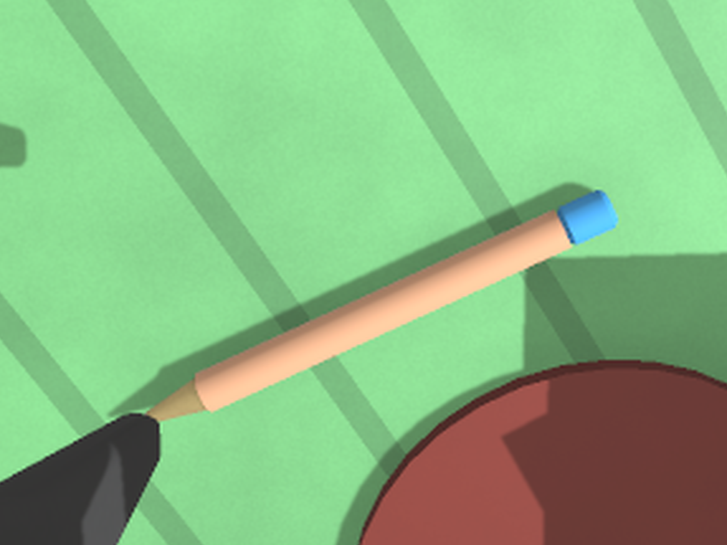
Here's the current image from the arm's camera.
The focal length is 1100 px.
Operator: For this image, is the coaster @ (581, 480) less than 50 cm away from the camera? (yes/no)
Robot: yes
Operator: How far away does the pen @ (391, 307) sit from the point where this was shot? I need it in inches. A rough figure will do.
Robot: Somewhere near 8 in.
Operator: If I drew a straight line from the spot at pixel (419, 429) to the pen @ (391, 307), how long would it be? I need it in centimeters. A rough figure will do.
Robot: 3 cm
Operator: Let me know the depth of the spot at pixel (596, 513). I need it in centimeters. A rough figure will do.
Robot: 23 cm or so.
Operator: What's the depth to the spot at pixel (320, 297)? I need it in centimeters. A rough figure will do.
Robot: Close to 21 cm.
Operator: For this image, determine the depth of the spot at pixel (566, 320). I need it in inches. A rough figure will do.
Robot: The depth is 8 in.
